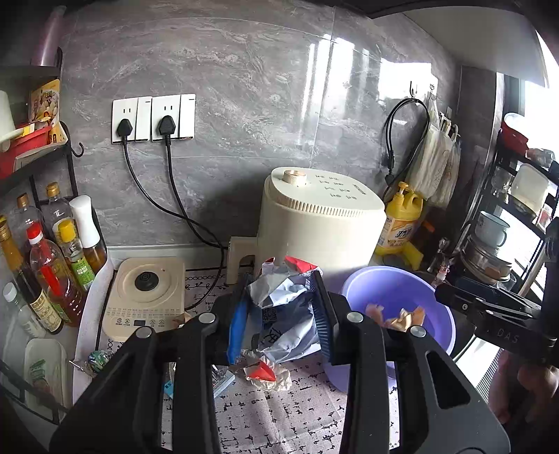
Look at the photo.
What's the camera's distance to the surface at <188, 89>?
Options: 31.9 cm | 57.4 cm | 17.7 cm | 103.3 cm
31.9 cm
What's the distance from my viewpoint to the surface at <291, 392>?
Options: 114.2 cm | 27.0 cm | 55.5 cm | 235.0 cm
27.0 cm
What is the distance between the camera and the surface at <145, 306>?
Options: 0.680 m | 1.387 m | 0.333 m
0.333 m
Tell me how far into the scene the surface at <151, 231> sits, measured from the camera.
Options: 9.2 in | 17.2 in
17.2 in
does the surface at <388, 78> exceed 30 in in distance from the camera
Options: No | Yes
No
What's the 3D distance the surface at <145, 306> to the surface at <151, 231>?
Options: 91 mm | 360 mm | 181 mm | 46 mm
181 mm
